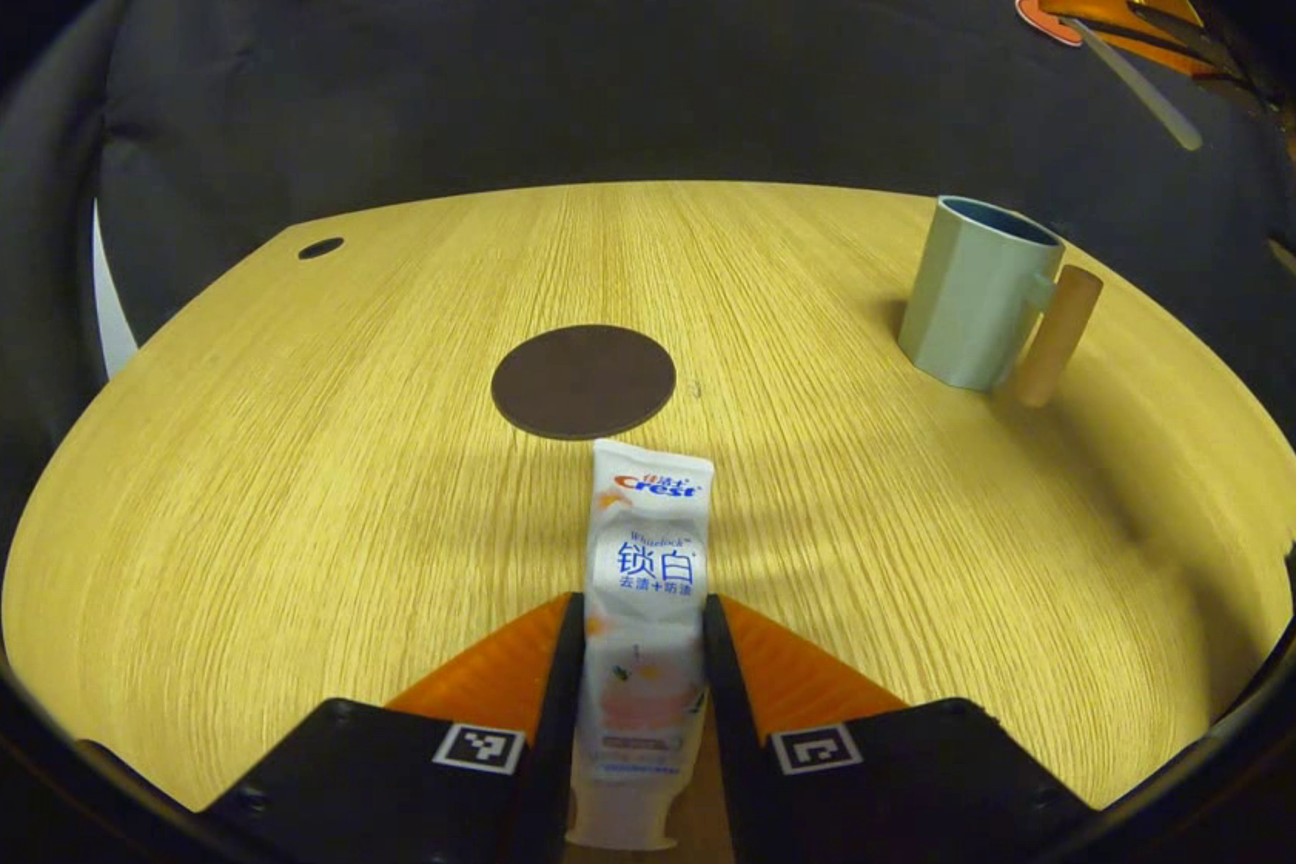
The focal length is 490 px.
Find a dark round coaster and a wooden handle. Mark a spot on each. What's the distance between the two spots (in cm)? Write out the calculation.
Dark round coaster: pixel (586, 379), depth ~ 25.4 cm
Wooden handle: pixel (1045, 371), depth ~ 18.2 cm
Offset in the image plane ~ 22.7 cm
Depth offset = 25.4 - 18.2 = 7.2 cm
Straight-line distance = sqrt(offset in the image plane**2 + depth offset**2) = sqrt(22.7**2 + 7.2**2) = 23.8 cm
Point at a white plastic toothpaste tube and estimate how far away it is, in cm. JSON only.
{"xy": [640, 718], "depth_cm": 10.4}
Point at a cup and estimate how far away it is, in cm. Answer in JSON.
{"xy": [990, 284], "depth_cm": 19.5}
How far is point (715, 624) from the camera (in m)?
0.123
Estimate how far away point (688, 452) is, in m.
0.215
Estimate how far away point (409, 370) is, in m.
0.265
